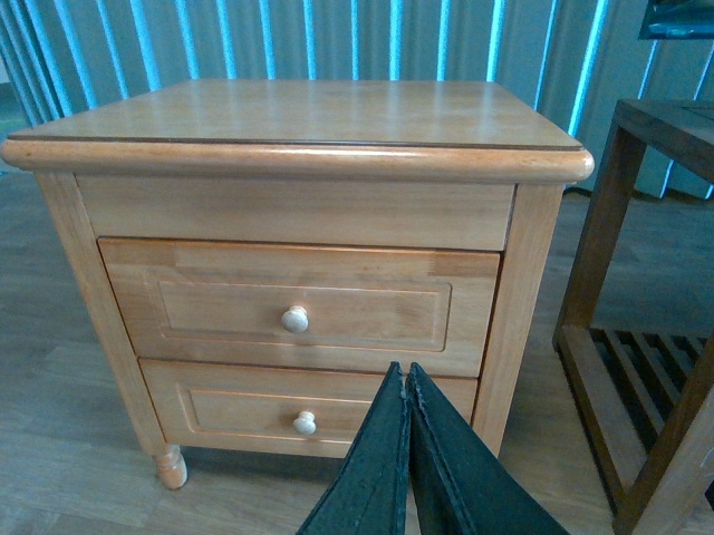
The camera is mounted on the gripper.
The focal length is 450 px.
[request] On screen, is the drawer located at [209, 301] positioned down or up compared with the pale round knob located at [304, 424]?
[reply] Up.
[request] Right or left: which way would the drawer located at [209, 301] need to move to be horizontally centred in the frame?
[reply] Right.
